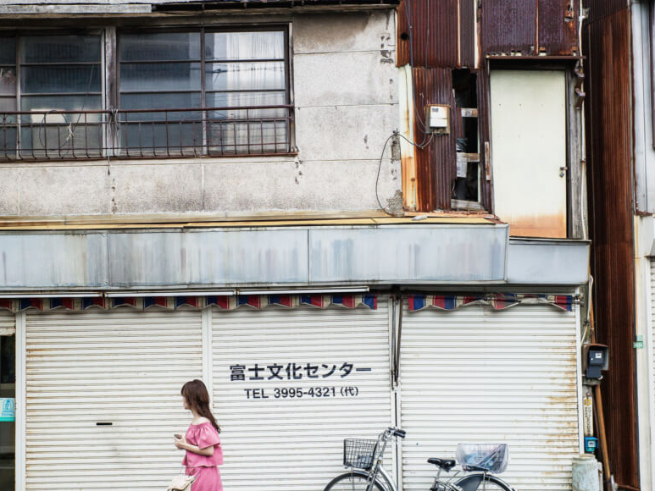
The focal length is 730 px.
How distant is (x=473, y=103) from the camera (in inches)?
394

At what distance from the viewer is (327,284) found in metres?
9.05

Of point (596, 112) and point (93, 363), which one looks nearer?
point (93, 363)

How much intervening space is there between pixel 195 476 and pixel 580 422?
5059 millimetres

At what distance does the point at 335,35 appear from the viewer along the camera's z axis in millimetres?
9784

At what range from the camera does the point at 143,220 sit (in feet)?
30.6

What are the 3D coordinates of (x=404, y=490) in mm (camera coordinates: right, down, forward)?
(965, 3087, 9177)

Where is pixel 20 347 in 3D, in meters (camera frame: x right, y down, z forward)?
(-3.90, 1.30, 9.00)

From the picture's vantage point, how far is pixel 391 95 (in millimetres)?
9744

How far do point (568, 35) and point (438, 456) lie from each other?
576cm

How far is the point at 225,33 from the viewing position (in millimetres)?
9905

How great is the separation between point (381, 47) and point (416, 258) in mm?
2885

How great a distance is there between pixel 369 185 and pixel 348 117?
945 mm

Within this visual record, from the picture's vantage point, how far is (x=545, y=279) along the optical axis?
940 centimetres

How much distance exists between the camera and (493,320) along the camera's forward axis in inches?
374

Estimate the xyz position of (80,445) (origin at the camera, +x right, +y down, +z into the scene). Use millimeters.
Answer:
(-3127, 2534, 8958)

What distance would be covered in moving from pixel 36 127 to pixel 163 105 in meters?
1.73

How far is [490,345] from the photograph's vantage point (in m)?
9.46

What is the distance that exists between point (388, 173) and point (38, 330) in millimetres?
4950
